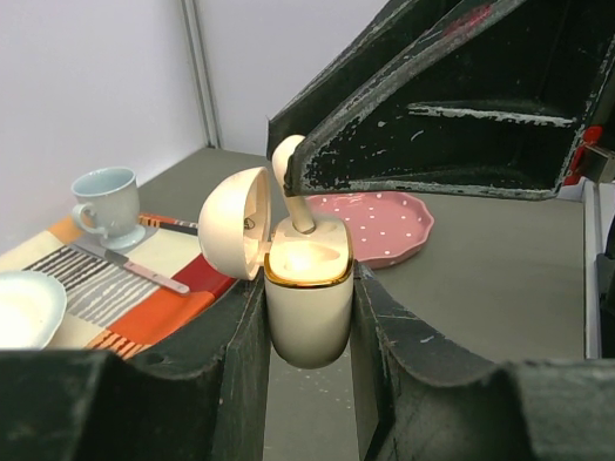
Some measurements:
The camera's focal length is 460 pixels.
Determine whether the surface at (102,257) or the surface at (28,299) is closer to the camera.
surface at (28,299)
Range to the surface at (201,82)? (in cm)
93.9
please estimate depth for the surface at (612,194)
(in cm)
68.0
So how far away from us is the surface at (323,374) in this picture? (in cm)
44.8
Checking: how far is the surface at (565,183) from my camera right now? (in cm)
14.0
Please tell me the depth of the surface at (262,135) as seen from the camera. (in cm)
95.3
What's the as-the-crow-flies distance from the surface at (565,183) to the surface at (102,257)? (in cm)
61.3
